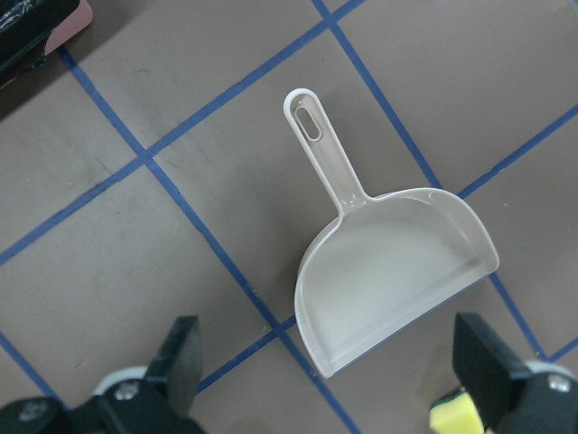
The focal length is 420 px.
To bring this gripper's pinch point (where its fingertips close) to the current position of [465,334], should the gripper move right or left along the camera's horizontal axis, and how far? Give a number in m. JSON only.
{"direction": "right", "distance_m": 0.042}

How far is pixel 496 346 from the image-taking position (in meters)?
0.12

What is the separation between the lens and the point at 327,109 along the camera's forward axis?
457 mm

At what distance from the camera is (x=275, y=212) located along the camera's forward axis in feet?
1.52

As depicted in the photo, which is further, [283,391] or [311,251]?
[283,391]

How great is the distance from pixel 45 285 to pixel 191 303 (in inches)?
5.98

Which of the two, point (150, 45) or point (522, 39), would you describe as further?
point (522, 39)

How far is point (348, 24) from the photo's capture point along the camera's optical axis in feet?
1.47

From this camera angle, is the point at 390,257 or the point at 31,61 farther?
the point at 390,257

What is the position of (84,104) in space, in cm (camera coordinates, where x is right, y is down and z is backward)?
(-21.5, -11.4, -42.8)

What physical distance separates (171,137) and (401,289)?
1.006 feet

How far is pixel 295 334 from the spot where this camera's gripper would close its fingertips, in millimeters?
340

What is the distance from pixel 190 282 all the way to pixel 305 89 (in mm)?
243

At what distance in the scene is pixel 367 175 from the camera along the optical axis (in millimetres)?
471

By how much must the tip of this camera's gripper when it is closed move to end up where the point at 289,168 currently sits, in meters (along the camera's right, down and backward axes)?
(-0.019, -0.091, -0.301)

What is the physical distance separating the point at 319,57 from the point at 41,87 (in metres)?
0.28

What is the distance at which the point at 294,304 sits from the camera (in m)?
0.45

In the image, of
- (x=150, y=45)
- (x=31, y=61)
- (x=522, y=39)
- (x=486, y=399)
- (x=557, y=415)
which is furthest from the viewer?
(x=522, y=39)

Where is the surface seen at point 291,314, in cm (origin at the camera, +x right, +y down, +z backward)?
(-0.6, 11.1, -48.1)

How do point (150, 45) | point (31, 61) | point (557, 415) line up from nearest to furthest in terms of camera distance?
1. point (557, 415)
2. point (31, 61)
3. point (150, 45)

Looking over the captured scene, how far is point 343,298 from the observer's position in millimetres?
482

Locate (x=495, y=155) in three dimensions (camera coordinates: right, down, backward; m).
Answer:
(0.229, -0.070, -0.484)

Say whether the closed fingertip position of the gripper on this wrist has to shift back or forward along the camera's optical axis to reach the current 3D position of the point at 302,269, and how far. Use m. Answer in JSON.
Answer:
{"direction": "forward", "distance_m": 0.290}

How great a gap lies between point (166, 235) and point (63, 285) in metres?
0.12

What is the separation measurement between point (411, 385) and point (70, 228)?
0.43 m

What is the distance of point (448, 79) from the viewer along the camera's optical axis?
1.532 feet

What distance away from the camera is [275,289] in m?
0.47
